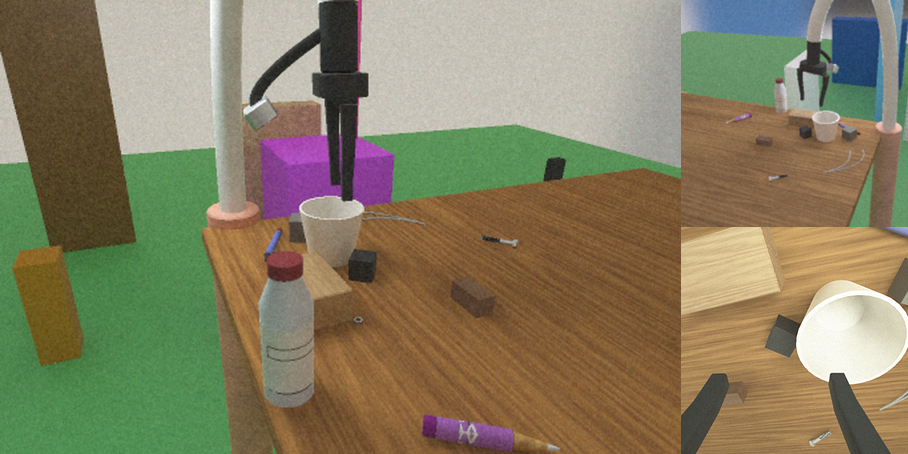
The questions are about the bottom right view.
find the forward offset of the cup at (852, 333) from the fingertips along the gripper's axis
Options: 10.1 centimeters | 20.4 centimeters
10.1 centimeters
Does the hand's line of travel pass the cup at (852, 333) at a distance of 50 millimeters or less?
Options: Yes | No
No
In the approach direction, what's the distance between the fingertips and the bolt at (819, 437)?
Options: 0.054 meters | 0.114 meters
0.114 meters
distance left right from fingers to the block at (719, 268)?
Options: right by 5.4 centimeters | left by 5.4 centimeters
left by 5.4 centimeters
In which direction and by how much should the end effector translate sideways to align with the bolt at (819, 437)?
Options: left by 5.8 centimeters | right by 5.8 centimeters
right by 5.8 centimeters
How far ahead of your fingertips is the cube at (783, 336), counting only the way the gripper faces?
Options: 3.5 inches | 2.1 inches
3.5 inches
